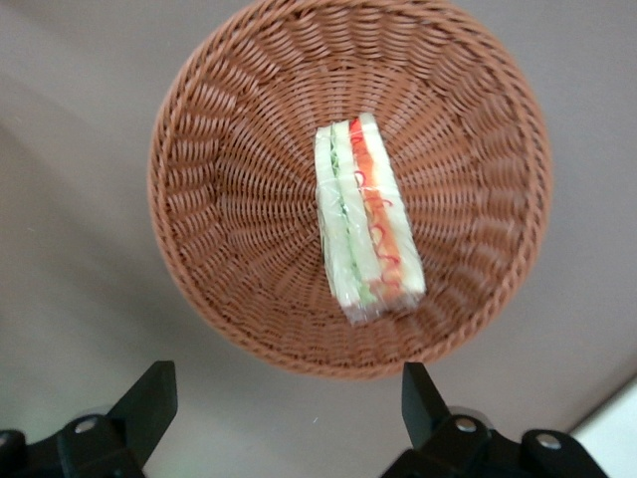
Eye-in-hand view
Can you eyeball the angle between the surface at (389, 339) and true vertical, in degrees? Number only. 32
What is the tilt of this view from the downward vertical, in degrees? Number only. 18
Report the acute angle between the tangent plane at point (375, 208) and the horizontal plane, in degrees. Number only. 37
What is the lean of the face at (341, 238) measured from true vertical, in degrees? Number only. 54
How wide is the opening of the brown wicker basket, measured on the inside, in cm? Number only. 27
